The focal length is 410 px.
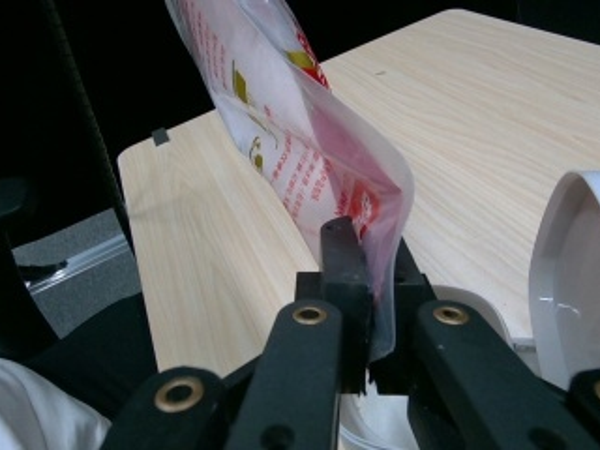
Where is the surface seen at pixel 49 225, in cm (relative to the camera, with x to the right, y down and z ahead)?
(-80.5, 0.3, 134.8)

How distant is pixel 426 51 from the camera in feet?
1.90

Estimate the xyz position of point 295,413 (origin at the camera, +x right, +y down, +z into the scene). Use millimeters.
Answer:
(-1, 25, 54)

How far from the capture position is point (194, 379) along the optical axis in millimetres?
62

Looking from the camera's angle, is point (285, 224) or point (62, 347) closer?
point (285, 224)

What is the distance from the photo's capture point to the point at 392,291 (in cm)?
8.3

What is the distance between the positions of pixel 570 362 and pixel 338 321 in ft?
0.40

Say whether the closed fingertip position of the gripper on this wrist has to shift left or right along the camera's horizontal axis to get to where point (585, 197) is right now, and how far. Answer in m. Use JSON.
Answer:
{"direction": "right", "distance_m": 0.081}

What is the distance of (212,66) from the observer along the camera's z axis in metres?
0.17

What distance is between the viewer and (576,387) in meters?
0.06

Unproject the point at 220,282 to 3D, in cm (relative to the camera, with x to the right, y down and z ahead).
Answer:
(-7.0, 5.1, 36.4)

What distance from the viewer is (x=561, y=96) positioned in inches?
16.87

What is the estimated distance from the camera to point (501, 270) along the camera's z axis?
29.8 cm

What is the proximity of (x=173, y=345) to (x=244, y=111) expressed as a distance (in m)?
0.23

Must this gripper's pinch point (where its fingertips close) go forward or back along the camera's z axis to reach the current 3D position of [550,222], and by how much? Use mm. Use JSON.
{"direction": "forward", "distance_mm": 34}

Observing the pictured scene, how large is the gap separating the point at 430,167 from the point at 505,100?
0.14m

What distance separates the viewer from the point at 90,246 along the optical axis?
4.687 feet

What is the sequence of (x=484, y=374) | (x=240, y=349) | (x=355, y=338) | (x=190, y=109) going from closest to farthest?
(x=484, y=374) → (x=355, y=338) → (x=240, y=349) → (x=190, y=109)

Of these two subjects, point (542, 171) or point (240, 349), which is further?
point (542, 171)

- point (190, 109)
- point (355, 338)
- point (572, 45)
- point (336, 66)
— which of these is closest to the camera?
point (355, 338)

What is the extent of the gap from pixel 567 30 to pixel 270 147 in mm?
1624

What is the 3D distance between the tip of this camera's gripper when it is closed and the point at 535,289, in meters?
0.10

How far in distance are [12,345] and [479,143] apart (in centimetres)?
61.0

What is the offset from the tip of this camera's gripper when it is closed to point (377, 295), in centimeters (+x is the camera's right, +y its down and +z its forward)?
(0.2, 0.9, -2.6)

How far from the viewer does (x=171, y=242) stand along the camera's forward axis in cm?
42.1

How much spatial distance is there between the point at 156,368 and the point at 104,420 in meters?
0.07

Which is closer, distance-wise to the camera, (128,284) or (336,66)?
(336,66)
